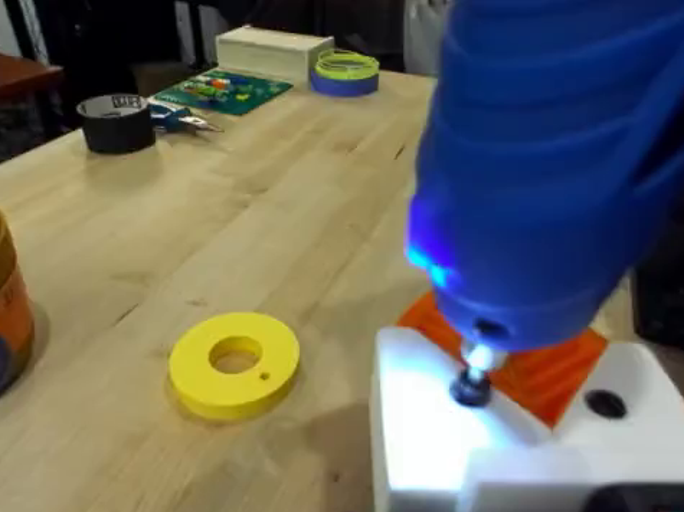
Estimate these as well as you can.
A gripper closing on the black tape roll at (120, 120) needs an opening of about 8.2 centimetres.
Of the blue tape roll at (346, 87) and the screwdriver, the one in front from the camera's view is the screwdriver.
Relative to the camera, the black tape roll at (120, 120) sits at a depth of 64.1 centimetres.
